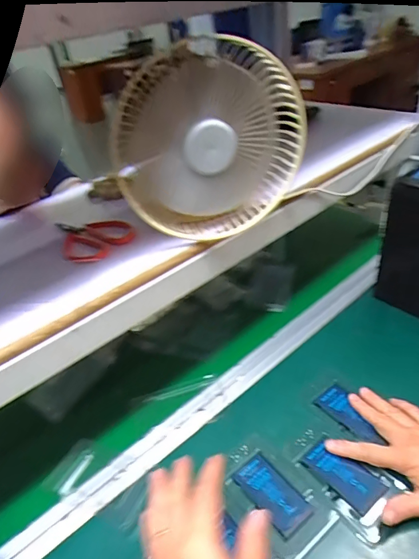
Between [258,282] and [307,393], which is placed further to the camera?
[258,282]

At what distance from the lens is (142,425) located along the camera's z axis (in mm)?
536

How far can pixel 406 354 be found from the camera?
0.594 meters

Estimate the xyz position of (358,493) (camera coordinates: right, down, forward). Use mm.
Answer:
(159, 229, 427)

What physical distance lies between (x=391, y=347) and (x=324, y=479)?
0.815 ft

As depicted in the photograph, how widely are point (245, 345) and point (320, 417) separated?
167mm

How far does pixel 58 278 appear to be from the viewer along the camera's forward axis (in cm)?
43.7

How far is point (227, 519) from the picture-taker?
1.392ft

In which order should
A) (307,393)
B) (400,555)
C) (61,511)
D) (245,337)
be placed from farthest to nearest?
(245,337) → (307,393) → (61,511) → (400,555)

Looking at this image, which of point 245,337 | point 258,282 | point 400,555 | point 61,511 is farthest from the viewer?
point 258,282

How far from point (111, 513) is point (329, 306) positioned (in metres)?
0.449

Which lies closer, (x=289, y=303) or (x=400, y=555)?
(x=400, y=555)

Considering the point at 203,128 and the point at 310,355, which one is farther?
the point at 310,355

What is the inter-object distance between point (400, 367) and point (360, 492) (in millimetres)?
216

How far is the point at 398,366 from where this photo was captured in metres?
0.582

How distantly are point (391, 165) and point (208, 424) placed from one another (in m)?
0.536

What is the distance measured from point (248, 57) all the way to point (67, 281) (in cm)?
29.6

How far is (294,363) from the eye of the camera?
58.8 cm

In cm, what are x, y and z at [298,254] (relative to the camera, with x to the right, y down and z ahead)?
(18.1, -5.1, 81.0)

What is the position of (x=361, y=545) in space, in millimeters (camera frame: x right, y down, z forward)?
(150, 262, 394)

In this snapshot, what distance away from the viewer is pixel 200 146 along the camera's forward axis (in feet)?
1.329

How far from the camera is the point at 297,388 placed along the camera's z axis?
55.6 centimetres

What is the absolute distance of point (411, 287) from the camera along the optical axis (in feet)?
2.115
